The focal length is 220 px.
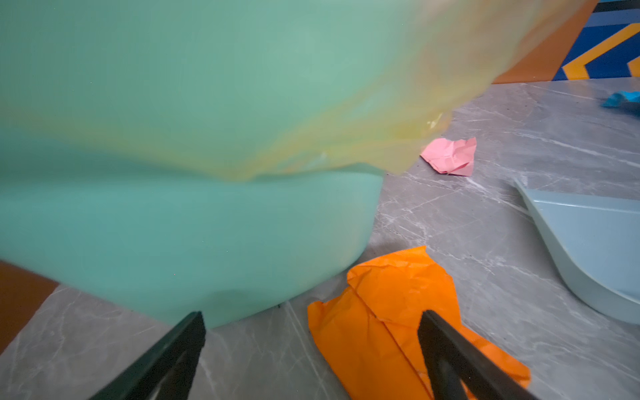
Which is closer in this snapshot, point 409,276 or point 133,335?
point 409,276

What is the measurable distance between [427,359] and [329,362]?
0.07 m

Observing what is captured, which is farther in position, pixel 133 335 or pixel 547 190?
pixel 547 190

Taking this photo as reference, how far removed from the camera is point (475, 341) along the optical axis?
126mm

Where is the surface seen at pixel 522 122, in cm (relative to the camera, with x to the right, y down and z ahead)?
(26.1, -8.5, 27.8)

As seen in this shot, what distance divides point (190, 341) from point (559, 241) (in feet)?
0.80

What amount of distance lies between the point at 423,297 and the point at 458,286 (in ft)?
0.15

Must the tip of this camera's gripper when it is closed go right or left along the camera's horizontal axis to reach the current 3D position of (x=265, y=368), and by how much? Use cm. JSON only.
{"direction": "left", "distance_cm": 3.0}

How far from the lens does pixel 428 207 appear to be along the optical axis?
0.698 ft

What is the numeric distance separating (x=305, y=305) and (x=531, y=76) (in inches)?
19.24

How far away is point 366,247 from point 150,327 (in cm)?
18.0

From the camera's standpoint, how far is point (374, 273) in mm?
153

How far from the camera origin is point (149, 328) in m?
0.17

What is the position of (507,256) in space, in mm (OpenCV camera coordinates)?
(152, 44, 174)

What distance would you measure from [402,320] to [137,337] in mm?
191

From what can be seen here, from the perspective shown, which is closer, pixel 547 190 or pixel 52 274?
pixel 52 274

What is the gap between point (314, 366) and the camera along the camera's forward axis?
0.476 ft

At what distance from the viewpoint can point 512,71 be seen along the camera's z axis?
36.7 centimetres

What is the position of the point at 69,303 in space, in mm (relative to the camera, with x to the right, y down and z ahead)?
(-209, 87, 193)

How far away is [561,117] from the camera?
0.903ft

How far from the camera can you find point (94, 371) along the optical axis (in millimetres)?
158

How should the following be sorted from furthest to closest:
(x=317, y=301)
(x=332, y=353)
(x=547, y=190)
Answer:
1. (x=547, y=190)
2. (x=317, y=301)
3. (x=332, y=353)

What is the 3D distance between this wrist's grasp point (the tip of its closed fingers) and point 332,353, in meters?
0.06

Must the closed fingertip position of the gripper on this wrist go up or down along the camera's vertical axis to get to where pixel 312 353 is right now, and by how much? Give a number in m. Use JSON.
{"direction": "down", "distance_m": 0.048}

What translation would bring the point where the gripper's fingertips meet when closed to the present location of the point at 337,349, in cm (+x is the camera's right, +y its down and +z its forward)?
(1.6, 3.7, 4.3)

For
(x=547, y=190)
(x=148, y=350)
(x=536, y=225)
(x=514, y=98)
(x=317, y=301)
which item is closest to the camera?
(x=148, y=350)

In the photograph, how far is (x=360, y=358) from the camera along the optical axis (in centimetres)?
13.1
